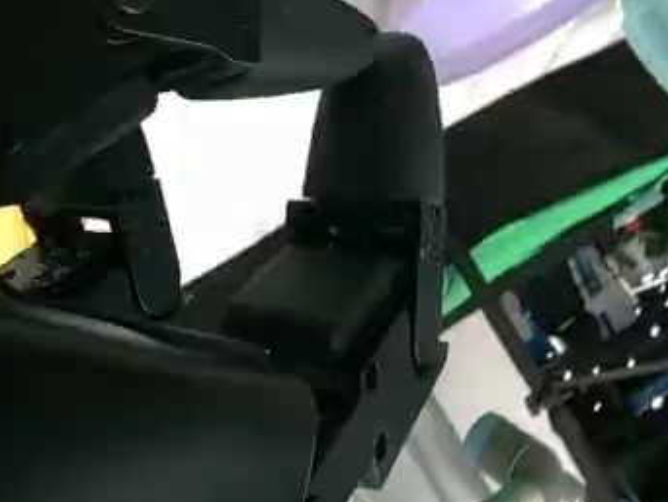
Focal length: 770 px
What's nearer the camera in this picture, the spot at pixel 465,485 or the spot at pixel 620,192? the spot at pixel 620,192
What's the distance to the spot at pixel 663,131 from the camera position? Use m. around 0.968 m
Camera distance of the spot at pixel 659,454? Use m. around 5.619 m
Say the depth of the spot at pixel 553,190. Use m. around 0.957 m
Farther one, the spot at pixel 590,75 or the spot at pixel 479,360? the spot at pixel 479,360
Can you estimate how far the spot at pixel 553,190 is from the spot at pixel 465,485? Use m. around 0.915 m
